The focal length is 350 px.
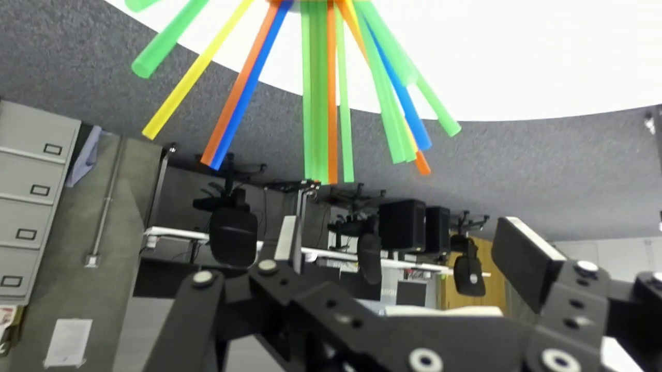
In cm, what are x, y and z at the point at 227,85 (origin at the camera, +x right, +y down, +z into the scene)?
(-56.5, -57.9, 204.3)

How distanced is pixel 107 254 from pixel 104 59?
152.1 cm

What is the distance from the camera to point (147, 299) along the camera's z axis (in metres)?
3.201

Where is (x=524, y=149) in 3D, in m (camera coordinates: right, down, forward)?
(1.444, -0.262, 2.570)

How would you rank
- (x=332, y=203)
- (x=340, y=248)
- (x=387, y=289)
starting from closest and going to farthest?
(x=340, y=248), (x=332, y=203), (x=387, y=289)

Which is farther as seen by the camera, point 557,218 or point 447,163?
point 557,218

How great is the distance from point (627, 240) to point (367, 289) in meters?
3.990

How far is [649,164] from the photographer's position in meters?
2.647

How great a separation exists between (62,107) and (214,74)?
4.324 feet

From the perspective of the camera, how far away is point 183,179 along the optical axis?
3.594 m

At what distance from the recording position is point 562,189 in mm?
3363

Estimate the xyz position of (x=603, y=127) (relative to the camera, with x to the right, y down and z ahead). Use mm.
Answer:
(1708, -360, 2180)

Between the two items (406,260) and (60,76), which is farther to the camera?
(406,260)

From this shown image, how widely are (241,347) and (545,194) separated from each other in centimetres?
342.8

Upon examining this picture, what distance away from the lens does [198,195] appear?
3.645m

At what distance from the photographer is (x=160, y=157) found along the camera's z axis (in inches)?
119.85

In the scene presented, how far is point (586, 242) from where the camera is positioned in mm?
5582

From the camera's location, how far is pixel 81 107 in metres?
2.429

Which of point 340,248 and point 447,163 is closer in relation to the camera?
point 447,163

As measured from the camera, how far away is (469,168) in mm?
3021

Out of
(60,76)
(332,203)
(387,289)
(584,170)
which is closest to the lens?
(60,76)

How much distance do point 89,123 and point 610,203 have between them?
4.851 metres

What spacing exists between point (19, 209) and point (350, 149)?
113.28 inches
